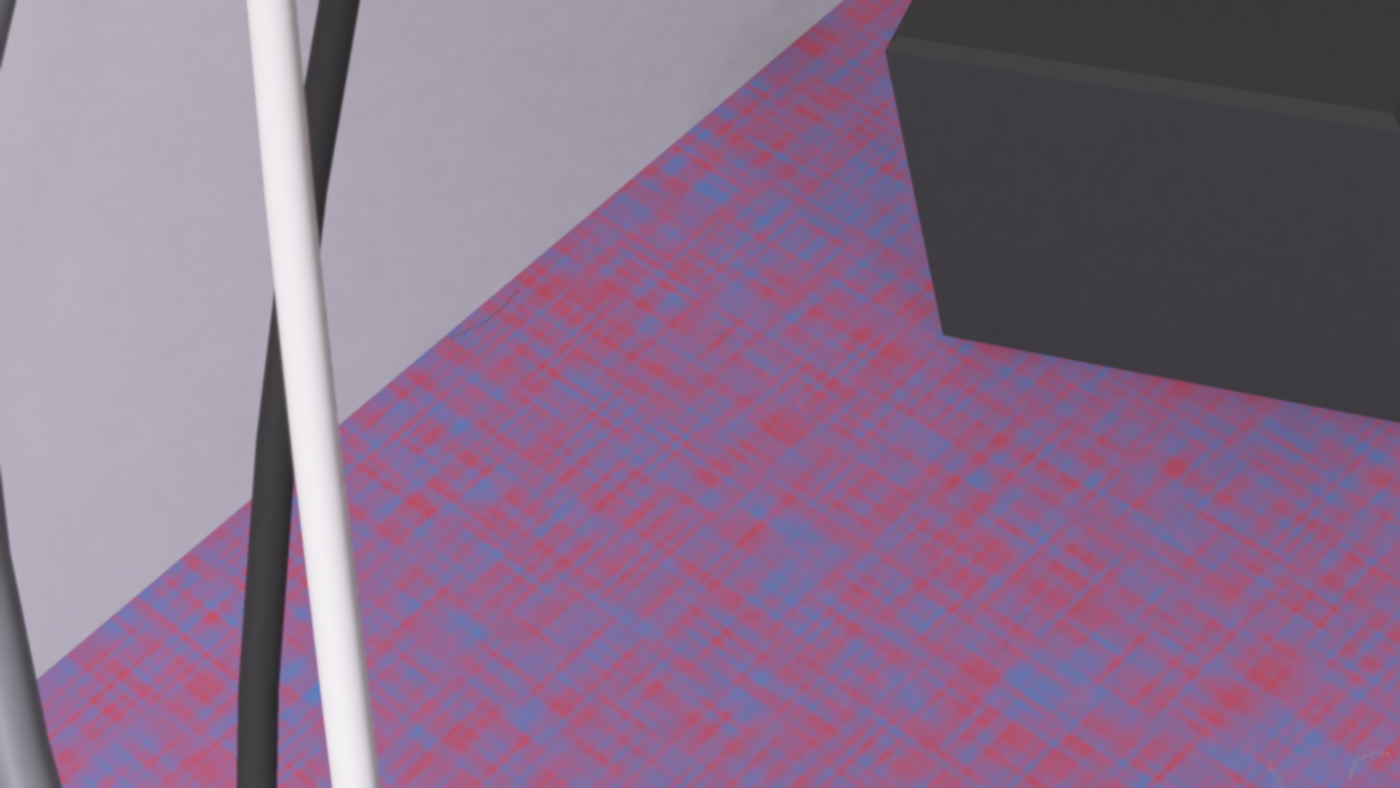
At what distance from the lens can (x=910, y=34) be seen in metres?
0.597

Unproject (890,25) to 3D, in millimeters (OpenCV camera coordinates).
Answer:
(39, -75, 714)

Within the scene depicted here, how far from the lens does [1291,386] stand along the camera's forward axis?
623 millimetres

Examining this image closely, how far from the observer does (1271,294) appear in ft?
1.989

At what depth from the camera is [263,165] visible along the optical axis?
1.282 ft

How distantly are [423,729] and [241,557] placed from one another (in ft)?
0.191

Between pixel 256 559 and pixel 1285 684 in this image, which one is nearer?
pixel 256 559

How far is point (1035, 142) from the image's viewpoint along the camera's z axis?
23.67 inches

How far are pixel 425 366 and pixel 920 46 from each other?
0.132 meters

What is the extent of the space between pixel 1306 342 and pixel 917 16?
8.9cm

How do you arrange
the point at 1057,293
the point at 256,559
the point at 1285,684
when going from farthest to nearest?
1. the point at 1057,293
2. the point at 1285,684
3. the point at 256,559

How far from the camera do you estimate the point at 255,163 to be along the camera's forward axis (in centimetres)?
62.1

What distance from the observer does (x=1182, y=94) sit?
1.896 feet

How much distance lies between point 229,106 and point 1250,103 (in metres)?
0.176

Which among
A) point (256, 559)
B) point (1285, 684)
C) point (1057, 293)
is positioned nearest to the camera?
point (256, 559)

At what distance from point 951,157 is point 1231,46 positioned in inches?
2.24

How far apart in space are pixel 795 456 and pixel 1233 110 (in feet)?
0.371

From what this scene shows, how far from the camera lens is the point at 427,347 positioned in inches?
26.67

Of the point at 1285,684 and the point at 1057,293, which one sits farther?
the point at 1057,293

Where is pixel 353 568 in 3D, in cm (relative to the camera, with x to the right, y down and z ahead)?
(-3.9, 2.0, 39.4)

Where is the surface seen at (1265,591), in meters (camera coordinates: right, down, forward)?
(0.097, 0.034, 0.602)

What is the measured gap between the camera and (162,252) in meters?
0.615
